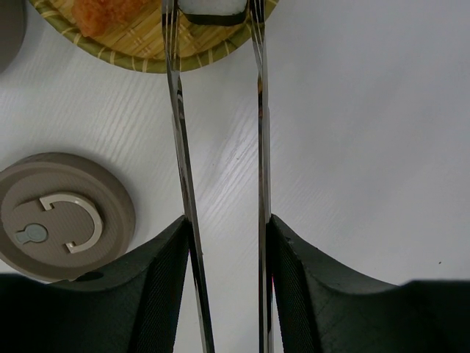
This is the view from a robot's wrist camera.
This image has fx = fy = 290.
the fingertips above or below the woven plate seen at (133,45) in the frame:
below
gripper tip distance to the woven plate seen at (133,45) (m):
0.133
